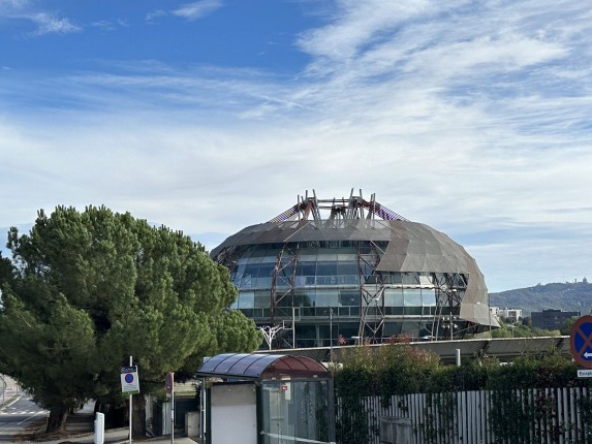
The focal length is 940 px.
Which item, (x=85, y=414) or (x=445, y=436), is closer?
(x=445, y=436)

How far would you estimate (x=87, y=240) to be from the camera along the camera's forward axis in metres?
40.9

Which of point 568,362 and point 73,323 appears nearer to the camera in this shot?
point 568,362

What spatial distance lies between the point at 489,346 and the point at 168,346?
28152 millimetres

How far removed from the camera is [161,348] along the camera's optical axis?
38.6 metres

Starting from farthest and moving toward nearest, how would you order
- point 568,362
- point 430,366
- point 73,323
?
point 73,323
point 430,366
point 568,362

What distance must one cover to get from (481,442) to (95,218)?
25.3m

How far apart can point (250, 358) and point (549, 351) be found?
6.62m

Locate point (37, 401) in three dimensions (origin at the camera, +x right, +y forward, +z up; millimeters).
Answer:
(-12250, 45158, -8512)

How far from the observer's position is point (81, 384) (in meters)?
40.1

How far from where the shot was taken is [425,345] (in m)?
59.4

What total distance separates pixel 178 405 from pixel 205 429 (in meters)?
14.6

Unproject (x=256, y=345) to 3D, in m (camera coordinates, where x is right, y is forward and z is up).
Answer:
(-1.83, 44.16, -5.77)

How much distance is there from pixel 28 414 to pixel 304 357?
61790 mm

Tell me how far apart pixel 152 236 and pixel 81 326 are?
234 inches

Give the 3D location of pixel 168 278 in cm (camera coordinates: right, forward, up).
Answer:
(-545, 4071, -242)

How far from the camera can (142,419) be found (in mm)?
42041

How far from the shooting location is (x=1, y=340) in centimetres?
3994

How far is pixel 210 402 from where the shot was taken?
69.7 feet

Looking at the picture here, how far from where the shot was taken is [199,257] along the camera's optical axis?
143 ft

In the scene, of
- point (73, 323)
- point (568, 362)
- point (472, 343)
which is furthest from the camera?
point (472, 343)

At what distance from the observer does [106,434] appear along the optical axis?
41992mm

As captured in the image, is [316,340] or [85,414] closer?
[85,414]
